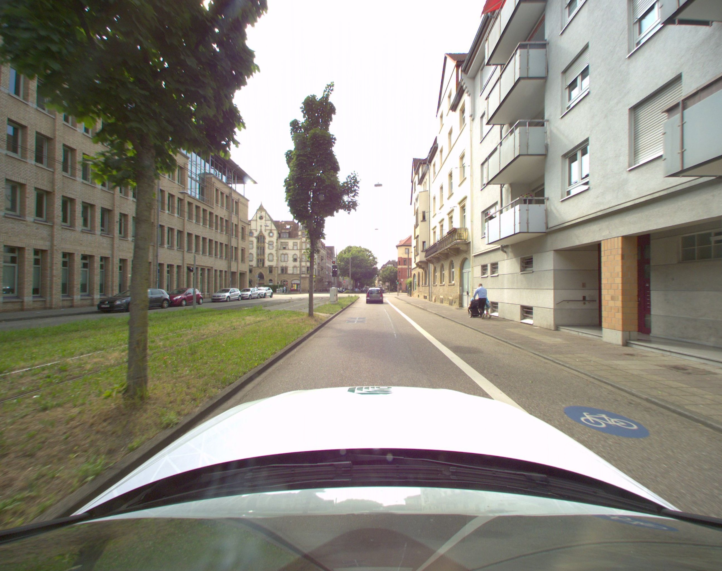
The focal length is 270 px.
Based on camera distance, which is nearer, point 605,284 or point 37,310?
point 605,284

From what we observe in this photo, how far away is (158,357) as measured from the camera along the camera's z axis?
18.8 ft

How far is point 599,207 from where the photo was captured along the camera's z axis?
300 inches

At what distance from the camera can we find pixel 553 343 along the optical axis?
743 centimetres

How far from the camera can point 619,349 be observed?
6539mm

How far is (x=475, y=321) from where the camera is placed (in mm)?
12518

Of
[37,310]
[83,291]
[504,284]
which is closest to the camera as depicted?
[504,284]

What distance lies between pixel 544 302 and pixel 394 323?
5.82 metres

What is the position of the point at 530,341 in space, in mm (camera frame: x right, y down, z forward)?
(4703, 1629, 7727)

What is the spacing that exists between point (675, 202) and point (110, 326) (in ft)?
57.0

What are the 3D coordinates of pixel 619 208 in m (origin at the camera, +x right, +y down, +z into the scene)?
(6.48, -1.90, 6.92)

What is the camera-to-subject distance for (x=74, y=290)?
17862 mm

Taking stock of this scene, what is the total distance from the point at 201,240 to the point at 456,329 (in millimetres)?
31006

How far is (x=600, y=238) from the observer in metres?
7.60

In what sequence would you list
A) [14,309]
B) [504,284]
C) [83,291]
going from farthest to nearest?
[83,291], [14,309], [504,284]

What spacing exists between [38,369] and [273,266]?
2995 inches

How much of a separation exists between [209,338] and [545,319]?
449 inches

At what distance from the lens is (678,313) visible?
6.84 metres

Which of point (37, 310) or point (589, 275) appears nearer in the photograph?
point (589, 275)

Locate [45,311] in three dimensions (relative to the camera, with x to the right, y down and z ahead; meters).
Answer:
(-18.83, 1.58, 15.87)

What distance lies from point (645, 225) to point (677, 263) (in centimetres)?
166

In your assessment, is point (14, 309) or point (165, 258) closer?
point (14, 309)

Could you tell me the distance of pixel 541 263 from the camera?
1028 centimetres
